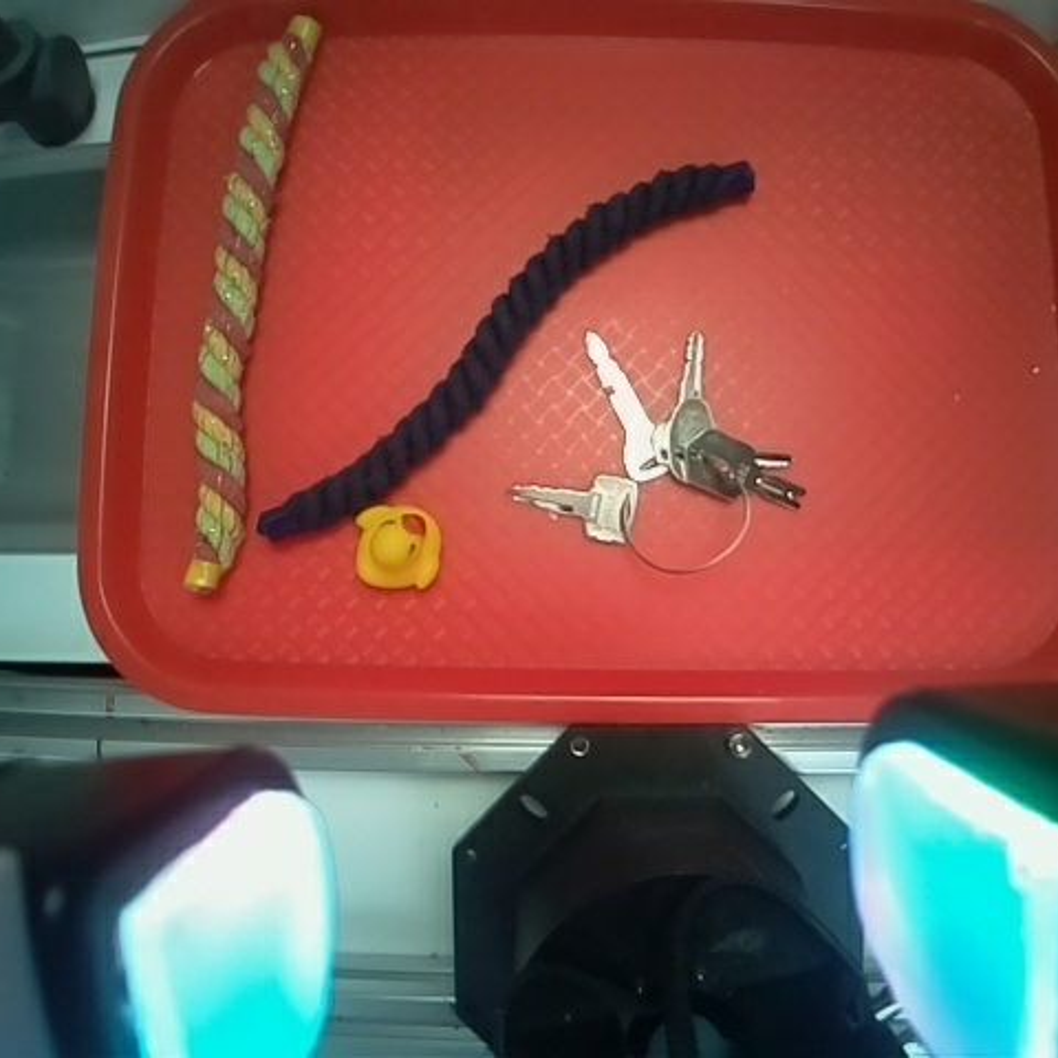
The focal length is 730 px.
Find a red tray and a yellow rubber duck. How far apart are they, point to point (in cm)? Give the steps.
Red tray: pixel (966, 596), depth ~ 28.3 cm
Yellow rubber duck: pixel (395, 549), depth ~ 26.6 cm
Difference across the image ~ 22.0 cm
Depth difference = 28.3 - 26.6 = 1.7 cm
Straight-line distance = sqrt(difference across the image**2 + depth difference**2) = sqrt(22.0**2 + 1.7**2) = 22.1 cm
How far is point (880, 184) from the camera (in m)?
0.295
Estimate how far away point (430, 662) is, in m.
0.280
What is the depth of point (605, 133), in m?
0.297
